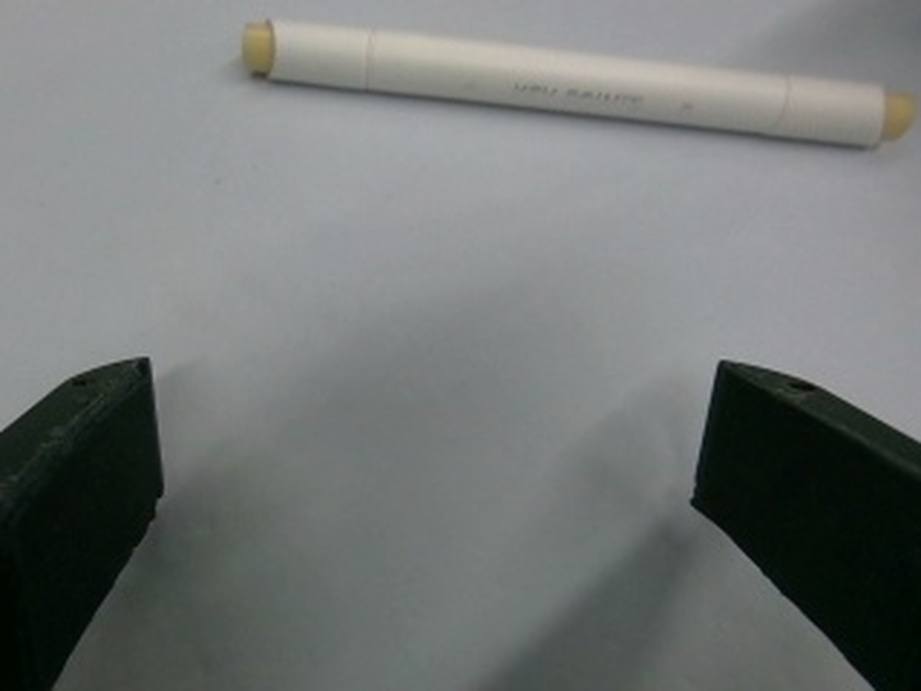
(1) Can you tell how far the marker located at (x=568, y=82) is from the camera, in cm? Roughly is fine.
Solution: Roughly 14 cm from the viewpoint.
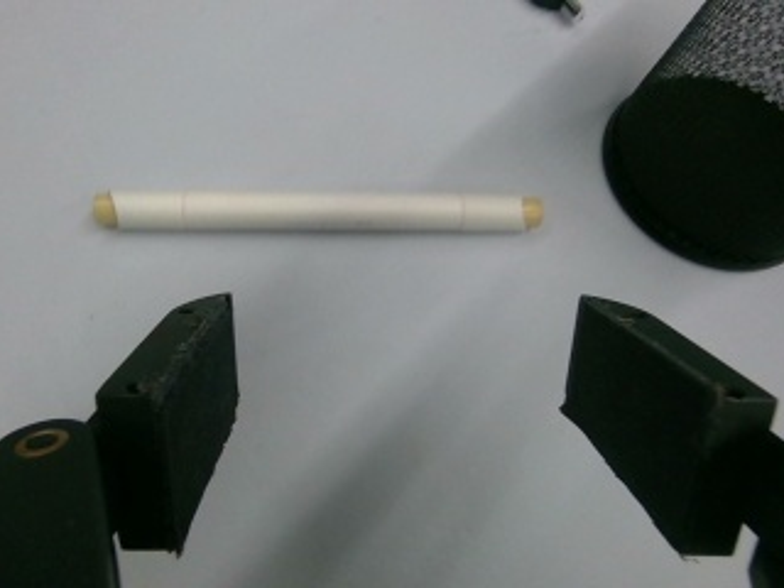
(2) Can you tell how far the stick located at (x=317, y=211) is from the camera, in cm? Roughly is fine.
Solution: Roughly 17 cm from the viewpoint.
